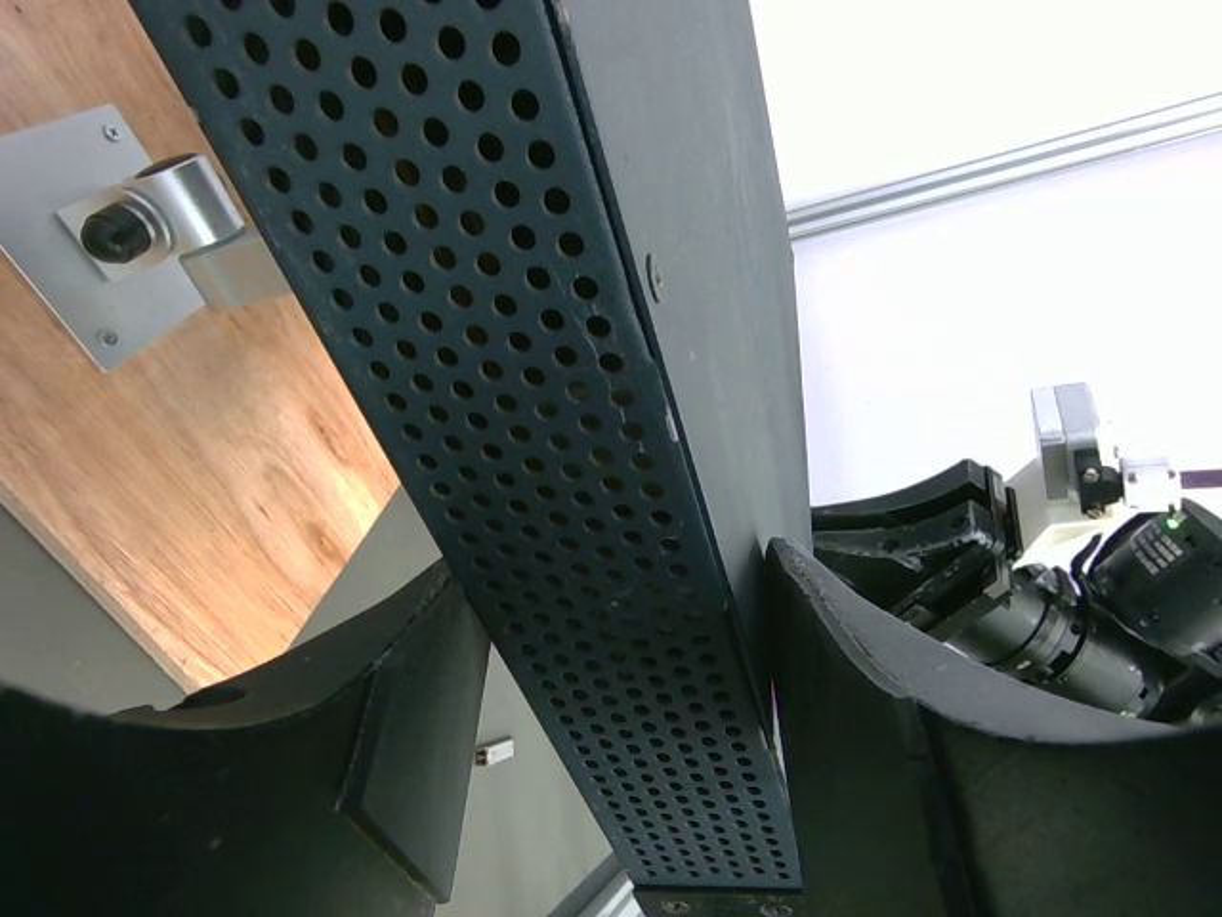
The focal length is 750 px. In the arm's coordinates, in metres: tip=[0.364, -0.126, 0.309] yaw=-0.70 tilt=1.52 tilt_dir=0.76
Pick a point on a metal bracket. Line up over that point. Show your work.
Metal bracket: at (73, 167)
Spot straight below the gripper: (625, 555)
Offset right in the picture ≈ -0.036 m
Offset up in the picture ≈ 0.232 m
Picture right, in the arm's axes = (cos(yaw), sin(yaw)) = (cos(-0.70), sin(-0.70)) = (0.765, -0.644)
Picture up, in the arm's axes = (-sin(yaw), cos(yaw)) = (0.644, 0.765)
Move = offset right × picture right + offset up × picture up = -0.036 × (0.765, -0.644) + 0.232 × (0.644, 0.765) = (0.122, 0.201) m
New position = tip + move = (0.364, -0.126) + (0.122, 0.201) = (0.486, 0.075) m
Distance to move = √(0.122² + 0.201²) = 0.235 m
Lined up before moving (within 0.02 m)? 0.235 ≥ 0.02, so no
